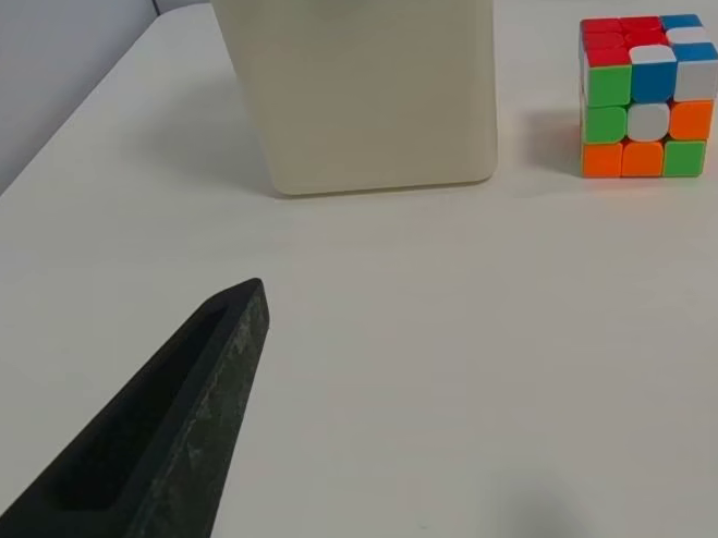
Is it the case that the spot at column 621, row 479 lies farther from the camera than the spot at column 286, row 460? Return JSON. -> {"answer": false}
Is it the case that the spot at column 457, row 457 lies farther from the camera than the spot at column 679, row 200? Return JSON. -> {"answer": false}
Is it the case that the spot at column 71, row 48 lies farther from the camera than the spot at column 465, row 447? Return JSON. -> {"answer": true}
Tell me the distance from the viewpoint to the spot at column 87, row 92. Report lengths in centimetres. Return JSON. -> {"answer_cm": 52.5}
